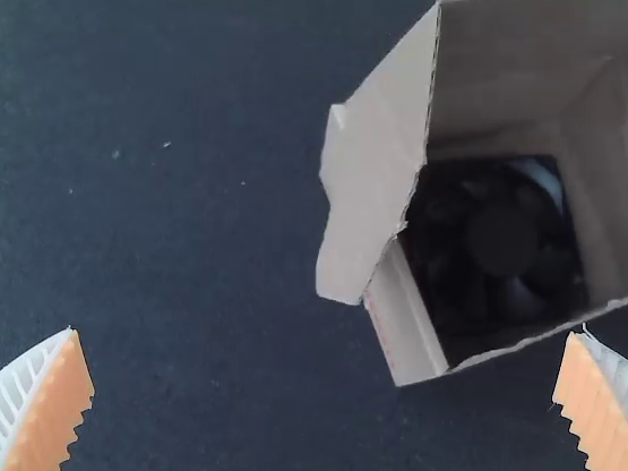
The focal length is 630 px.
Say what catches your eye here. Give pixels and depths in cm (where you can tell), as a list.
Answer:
- fan [498, 247]: 31.5 cm
- box [504, 65]

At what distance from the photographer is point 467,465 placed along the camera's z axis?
1.049 feet

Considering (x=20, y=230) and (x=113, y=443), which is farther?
(x=20, y=230)

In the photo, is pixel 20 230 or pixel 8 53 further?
pixel 8 53

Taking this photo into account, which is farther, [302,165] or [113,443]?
[302,165]

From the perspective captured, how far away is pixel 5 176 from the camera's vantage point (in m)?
0.348

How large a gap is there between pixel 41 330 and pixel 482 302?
248 mm

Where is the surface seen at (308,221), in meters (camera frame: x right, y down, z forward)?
(-0.003, -0.008, 0.355)

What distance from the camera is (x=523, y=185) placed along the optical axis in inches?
13.54

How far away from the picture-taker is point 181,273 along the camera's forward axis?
340mm

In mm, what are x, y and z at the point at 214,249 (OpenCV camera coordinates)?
(-55, 8, 345)

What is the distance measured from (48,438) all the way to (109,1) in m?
0.365

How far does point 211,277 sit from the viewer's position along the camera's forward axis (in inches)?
13.41

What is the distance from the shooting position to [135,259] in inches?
13.39

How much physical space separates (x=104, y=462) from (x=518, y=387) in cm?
23.9

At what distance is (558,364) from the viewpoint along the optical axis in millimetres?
341

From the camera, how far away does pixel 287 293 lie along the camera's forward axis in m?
0.341

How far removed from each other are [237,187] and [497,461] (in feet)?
0.714
